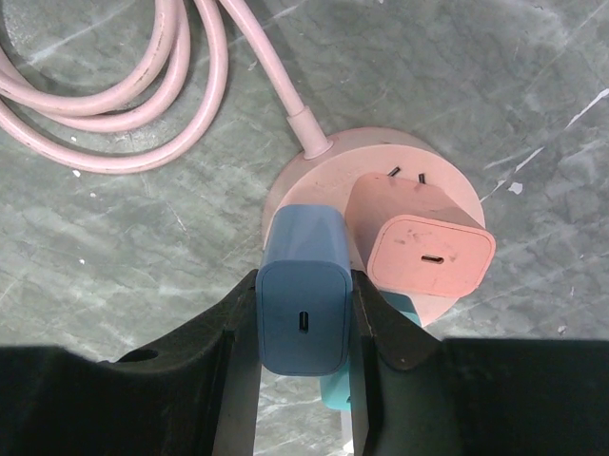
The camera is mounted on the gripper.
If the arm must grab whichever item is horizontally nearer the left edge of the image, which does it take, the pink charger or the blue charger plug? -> the blue charger plug
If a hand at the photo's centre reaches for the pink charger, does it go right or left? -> right
